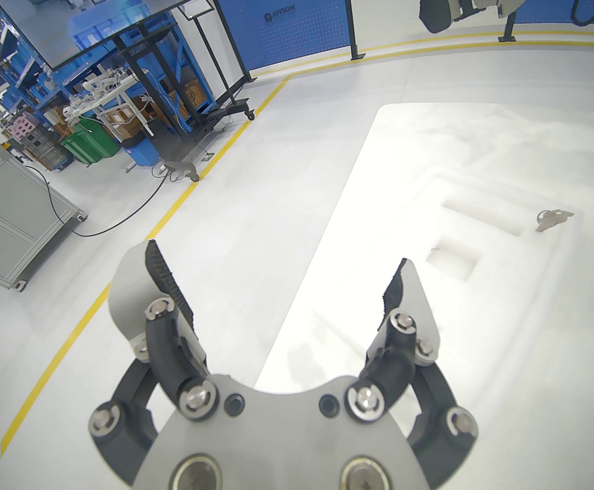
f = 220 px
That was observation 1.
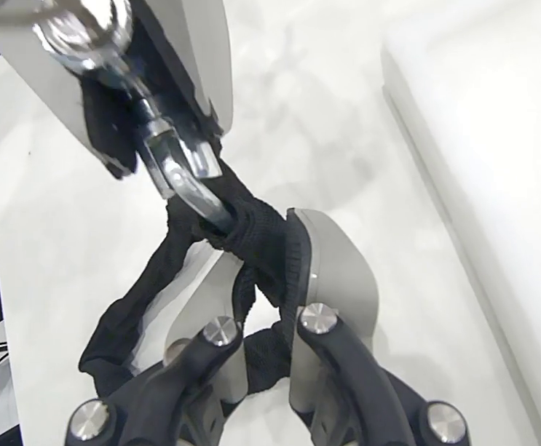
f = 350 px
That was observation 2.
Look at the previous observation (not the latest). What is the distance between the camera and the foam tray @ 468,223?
0.28 meters
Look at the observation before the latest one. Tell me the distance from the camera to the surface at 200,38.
2.47 meters
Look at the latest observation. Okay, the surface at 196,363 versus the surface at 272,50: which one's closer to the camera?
the surface at 196,363
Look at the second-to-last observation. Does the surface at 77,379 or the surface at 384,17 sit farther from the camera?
the surface at 384,17
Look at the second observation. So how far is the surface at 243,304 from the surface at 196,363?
0.03 meters
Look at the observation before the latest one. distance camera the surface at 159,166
2.36 meters
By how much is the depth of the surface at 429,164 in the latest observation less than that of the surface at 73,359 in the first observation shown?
0.99 meters
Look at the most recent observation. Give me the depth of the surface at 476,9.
0.18 meters
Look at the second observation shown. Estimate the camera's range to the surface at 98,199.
0.31 meters
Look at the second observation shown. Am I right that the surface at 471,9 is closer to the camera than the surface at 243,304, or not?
no
